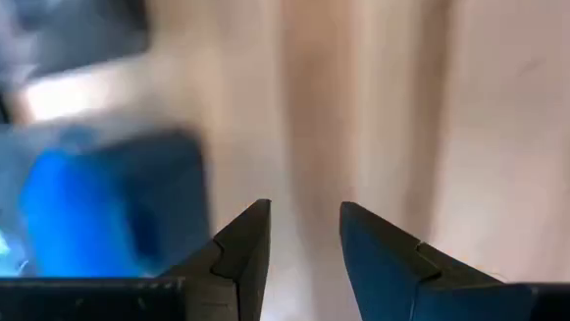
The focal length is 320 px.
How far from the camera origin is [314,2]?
0.525 ft

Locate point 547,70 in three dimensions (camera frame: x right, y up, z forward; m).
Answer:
(0.108, 0.037, 0.130)

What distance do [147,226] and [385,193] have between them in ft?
0.471

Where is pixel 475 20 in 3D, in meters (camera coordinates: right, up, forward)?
(0.081, 0.060, 0.135)

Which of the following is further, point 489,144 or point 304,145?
point 304,145

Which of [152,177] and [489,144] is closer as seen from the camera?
[489,144]

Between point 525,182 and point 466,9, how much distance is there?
8.3cm

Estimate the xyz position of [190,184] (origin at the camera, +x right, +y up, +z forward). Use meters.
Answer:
(-0.067, -0.017, 0.224)

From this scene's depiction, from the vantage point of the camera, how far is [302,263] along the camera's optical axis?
0.222 meters

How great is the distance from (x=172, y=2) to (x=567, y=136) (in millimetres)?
219

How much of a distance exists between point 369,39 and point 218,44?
0.090m

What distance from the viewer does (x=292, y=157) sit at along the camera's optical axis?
0.196 metres

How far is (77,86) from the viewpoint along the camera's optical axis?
26.1 cm

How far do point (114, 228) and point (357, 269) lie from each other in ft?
0.477

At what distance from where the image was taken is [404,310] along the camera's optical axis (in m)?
0.062

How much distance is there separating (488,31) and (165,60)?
0.607 feet

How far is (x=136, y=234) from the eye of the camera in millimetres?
188

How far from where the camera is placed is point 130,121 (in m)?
0.247

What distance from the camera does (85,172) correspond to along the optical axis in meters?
0.173

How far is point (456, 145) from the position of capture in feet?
0.507
